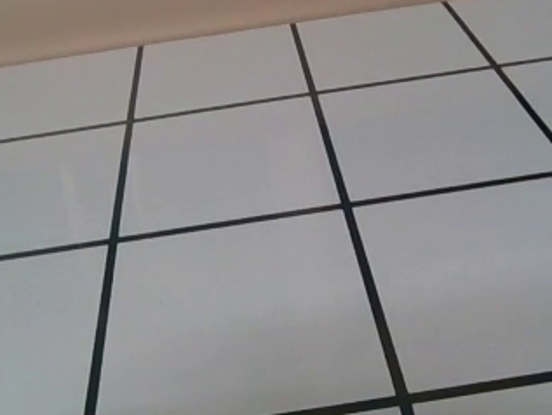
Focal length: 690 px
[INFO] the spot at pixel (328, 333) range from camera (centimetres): 23.8
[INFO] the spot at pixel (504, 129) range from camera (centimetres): 32.4
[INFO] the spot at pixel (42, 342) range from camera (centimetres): 24.9
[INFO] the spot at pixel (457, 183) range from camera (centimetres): 29.5
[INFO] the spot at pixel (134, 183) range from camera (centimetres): 32.3
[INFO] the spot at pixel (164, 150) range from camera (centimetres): 34.3
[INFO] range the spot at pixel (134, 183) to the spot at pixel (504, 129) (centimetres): 17.5
